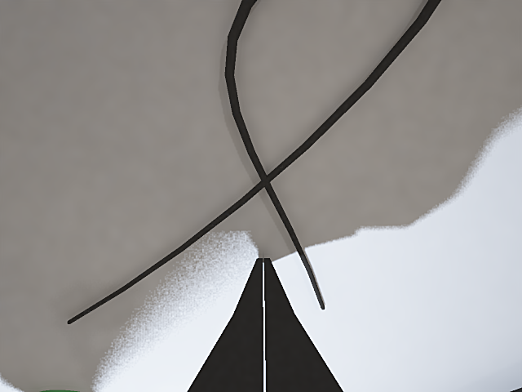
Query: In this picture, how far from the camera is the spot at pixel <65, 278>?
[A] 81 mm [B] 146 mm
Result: [B]
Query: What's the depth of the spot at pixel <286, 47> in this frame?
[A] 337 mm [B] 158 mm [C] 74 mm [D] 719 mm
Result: [C]
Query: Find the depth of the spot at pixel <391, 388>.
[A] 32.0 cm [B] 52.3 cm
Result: [A]
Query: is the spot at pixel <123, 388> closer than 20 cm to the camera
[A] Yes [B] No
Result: [B]
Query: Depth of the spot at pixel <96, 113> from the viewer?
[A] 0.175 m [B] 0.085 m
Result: [B]
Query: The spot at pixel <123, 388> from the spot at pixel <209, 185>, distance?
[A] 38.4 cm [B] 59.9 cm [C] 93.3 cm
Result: [A]
